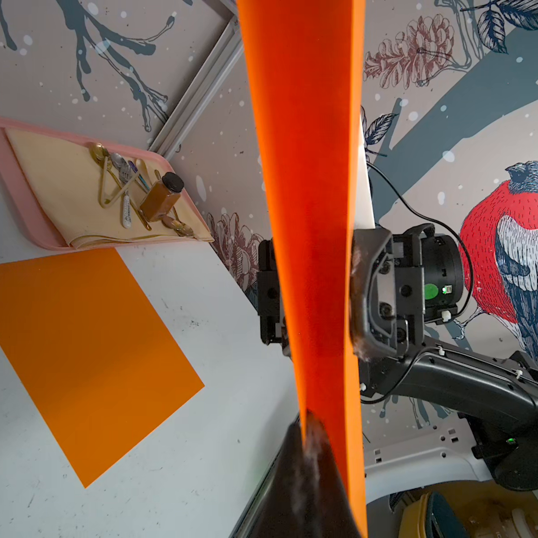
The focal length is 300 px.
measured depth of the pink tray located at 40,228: 47.3 centimeters
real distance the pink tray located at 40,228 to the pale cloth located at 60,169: 14.7 centimeters
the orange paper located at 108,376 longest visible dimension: 29.2 centimeters
